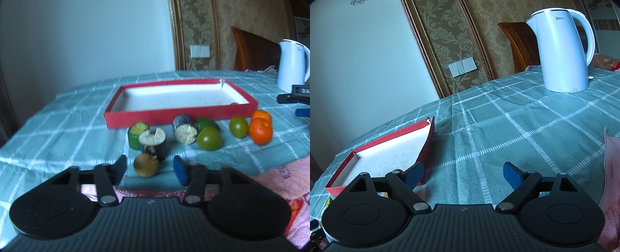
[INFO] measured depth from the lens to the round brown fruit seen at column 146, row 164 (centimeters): 15.4
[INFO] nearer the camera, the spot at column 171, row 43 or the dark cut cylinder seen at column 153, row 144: dark cut cylinder seen at column 153, row 144
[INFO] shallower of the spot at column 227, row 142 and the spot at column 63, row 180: spot at column 63, row 180
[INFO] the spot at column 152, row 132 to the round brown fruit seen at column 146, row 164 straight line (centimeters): 8.3
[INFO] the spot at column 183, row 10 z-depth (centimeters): 71.8
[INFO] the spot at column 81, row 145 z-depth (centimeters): 22.9
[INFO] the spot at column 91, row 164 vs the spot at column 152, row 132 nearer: spot at column 91, row 164
